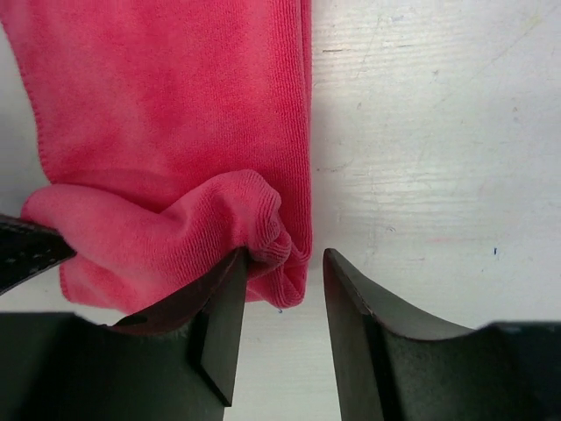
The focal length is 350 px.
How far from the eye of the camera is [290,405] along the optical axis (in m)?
0.24

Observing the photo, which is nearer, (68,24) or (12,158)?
(68,24)

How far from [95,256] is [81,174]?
52 mm

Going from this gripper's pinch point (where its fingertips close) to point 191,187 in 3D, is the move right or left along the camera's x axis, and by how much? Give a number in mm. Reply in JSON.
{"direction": "left", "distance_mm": 48}

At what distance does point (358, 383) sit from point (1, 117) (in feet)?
0.73

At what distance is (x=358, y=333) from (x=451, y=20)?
0.515 feet

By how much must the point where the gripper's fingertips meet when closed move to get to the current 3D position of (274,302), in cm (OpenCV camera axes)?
(-0.5, 2.5, 2.1)

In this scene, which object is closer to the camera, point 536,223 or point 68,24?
point 68,24

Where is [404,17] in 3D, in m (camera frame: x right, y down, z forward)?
(0.055, -0.094, 0.162)

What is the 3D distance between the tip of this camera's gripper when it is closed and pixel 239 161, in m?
0.05

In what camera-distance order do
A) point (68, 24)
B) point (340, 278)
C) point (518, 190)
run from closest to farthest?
point (340, 278)
point (68, 24)
point (518, 190)

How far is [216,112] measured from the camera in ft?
0.55

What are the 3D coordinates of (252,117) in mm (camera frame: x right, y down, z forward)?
(-17, -46, 163)

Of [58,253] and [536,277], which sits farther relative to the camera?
[536,277]

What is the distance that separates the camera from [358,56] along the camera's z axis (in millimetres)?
168

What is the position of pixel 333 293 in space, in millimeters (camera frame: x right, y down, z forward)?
(16, 27, 121)

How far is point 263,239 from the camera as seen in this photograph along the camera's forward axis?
14.6 centimetres

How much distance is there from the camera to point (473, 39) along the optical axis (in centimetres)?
16.3

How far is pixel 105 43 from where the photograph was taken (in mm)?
164

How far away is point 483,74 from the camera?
0.17m

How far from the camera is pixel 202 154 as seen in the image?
0.17 meters

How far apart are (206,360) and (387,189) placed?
139 millimetres

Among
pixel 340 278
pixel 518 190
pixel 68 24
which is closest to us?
pixel 340 278

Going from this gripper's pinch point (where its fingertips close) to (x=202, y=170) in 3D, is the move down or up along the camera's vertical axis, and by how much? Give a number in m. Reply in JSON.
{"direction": "up", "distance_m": 0.041}

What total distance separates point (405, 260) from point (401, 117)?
0.263 ft

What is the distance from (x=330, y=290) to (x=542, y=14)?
16.1 cm

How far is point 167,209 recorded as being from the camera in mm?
167
